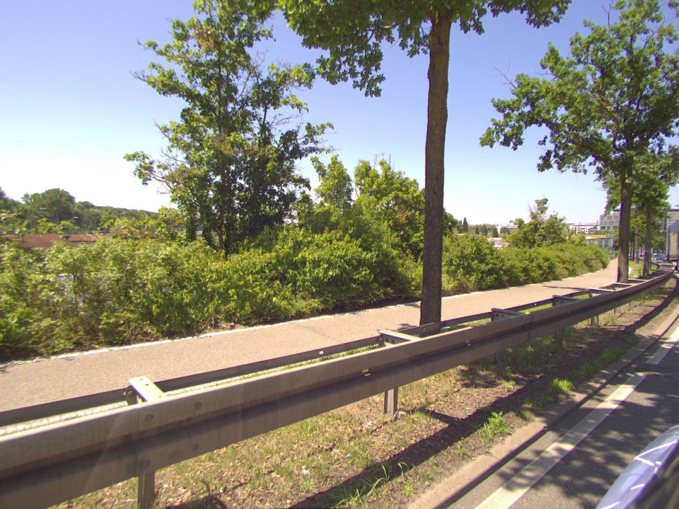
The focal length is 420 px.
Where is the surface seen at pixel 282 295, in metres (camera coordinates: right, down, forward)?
(-1.04, 0.72, 7.58)

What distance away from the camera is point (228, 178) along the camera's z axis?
904 cm

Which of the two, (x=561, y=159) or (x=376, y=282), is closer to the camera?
(x=376, y=282)

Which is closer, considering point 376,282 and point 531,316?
point 531,316

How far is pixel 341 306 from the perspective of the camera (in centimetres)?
835

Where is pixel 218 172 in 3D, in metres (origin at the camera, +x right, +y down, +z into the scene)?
(-2.63, -1.71, 8.95)

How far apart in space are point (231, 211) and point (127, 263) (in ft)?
12.8

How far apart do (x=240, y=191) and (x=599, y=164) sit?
10.9m

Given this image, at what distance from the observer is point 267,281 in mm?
7502

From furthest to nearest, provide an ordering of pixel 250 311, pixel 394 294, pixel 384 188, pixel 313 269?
pixel 384 188
pixel 394 294
pixel 313 269
pixel 250 311

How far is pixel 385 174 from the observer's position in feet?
43.5

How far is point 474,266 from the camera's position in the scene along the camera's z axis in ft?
41.6

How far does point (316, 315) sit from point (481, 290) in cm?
635

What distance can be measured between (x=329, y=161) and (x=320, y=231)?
593 cm

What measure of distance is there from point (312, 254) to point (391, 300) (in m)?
2.42

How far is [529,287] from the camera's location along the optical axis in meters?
14.0

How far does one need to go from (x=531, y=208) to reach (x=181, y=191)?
2970cm

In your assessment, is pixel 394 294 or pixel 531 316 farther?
pixel 394 294

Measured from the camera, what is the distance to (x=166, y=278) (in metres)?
5.74

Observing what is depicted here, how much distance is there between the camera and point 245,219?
979 cm

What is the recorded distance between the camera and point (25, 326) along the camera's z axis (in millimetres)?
4762

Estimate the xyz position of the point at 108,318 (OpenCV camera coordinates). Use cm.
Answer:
(-292, 78, 513)

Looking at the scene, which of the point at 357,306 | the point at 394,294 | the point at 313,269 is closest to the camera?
the point at 313,269
